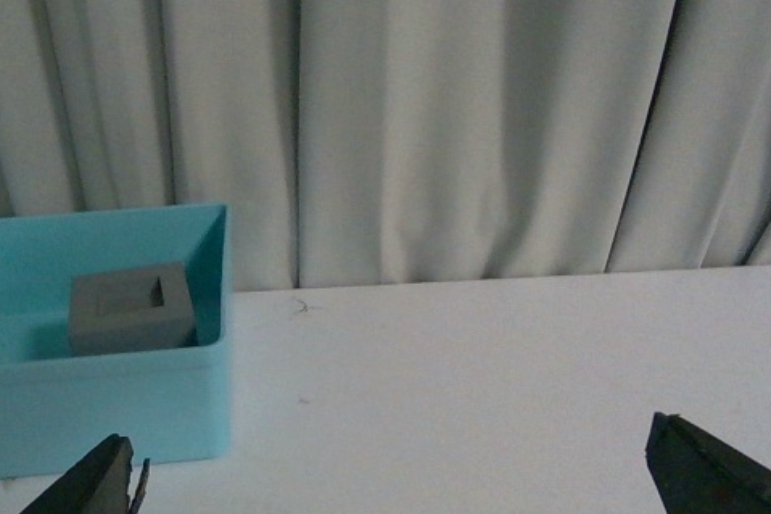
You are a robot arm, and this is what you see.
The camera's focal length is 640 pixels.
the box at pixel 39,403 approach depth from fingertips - 0.240 meters
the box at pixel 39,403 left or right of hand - left
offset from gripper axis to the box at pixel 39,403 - left: 0.183 meters, then down: 0.192 meters
